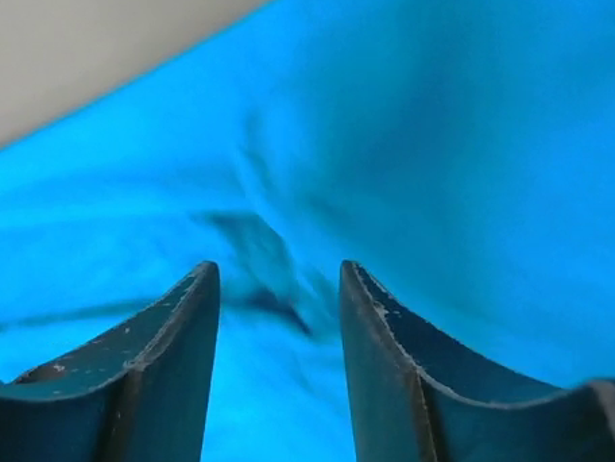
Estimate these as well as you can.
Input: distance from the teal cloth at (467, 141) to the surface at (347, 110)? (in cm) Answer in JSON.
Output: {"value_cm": 4.0}
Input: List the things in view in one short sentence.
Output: In view are a wrinkled bright blue cloth, two dark ridged gripper fingers and a plain greyish-beige surface in the top left corner.
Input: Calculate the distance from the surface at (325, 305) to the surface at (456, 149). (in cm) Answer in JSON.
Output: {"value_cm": 7.4}
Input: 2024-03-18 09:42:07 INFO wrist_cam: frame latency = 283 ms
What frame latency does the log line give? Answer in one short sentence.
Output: The log line gives a frame latency of 283 ms.
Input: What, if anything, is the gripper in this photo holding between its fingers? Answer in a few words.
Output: Nothing; the fingers are apart.
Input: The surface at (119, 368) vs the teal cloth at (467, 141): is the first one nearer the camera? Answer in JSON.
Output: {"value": true}
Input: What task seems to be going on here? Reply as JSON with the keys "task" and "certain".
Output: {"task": "handling cloth, perhaps to fold or pick it up", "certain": false}
